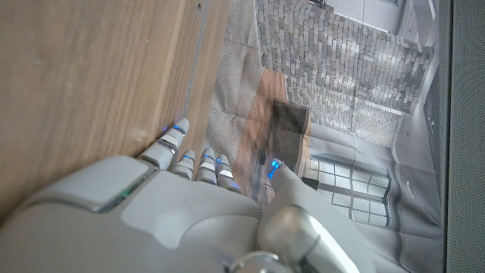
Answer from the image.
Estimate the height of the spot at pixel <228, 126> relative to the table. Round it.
It's 0.06 m up.
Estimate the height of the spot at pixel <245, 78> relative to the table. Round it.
Its height is 0.09 m.
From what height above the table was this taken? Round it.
The camera is at 0.06 m.
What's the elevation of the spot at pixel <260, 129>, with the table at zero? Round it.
It's 0.16 m up.
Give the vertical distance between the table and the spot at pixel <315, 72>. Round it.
Its height is 0.32 m.
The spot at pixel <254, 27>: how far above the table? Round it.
It's 0.09 m up.
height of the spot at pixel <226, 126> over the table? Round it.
It's 0.05 m up.
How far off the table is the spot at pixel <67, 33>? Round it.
Its height is 0.00 m.
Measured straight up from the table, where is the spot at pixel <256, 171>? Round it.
It's 0.17 m up.
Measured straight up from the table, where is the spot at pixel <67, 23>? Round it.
It's 0.00 m up.
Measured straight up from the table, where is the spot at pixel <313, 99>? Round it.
Its height is 0.32 m.
